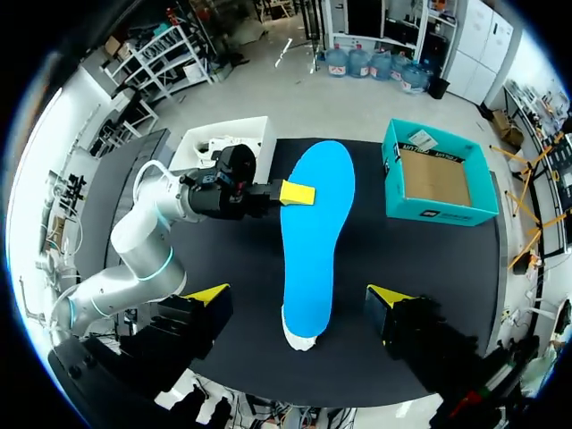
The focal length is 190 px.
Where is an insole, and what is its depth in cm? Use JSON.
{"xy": [310, 227], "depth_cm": 22.1}
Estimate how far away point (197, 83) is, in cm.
241.2
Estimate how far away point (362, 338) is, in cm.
46.2
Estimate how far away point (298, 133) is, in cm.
165.8
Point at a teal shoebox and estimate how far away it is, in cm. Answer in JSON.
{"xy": [438, 174], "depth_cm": 56.0}
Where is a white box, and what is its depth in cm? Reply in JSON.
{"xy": [256, 130], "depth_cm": 61.3}
